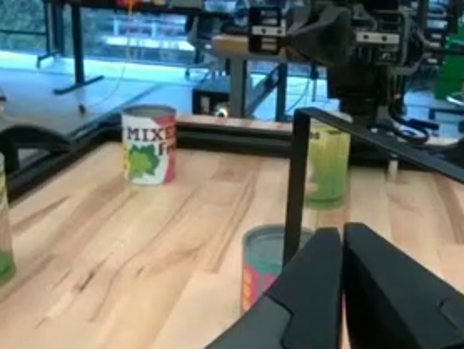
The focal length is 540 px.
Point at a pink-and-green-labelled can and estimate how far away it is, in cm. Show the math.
Location: (147, 121)
Opposite edges: (149, 106), (149, 184)
Size in the image = 184 - 106 = 78 px
Real size ~ 9.5 cm
Distance from the camera = focal length * real size / size in the image = 540 * 9.5 / 78 = 65.8 cm
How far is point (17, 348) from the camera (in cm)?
36.1
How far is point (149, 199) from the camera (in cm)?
60.8
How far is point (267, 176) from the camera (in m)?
0.703
